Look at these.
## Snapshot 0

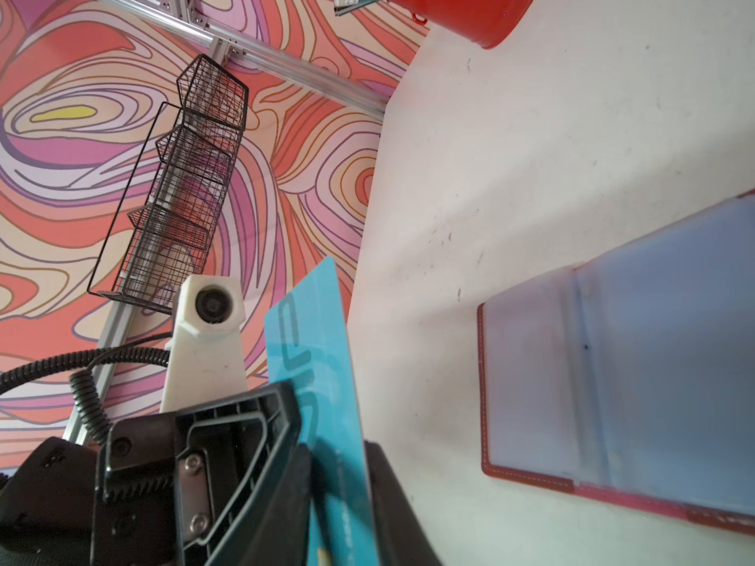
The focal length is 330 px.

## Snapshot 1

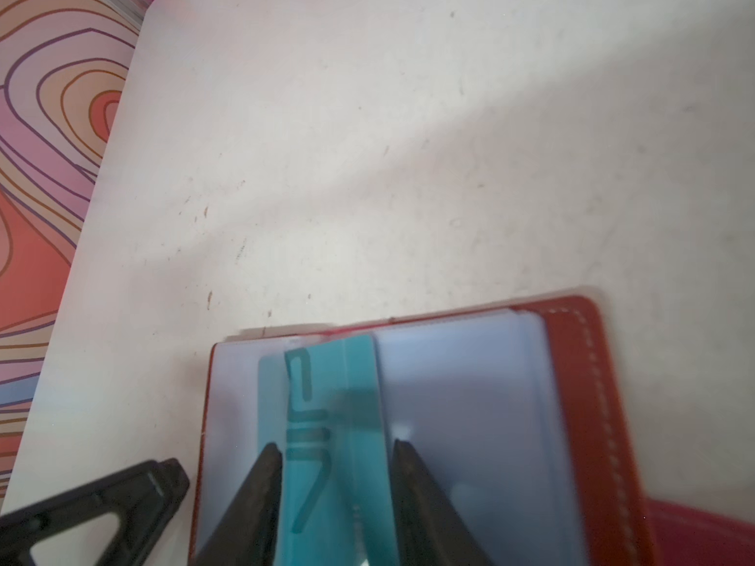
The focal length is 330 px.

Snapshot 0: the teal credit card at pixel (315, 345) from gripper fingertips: 0.03 metres
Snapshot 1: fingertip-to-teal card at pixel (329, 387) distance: 0.02 metres
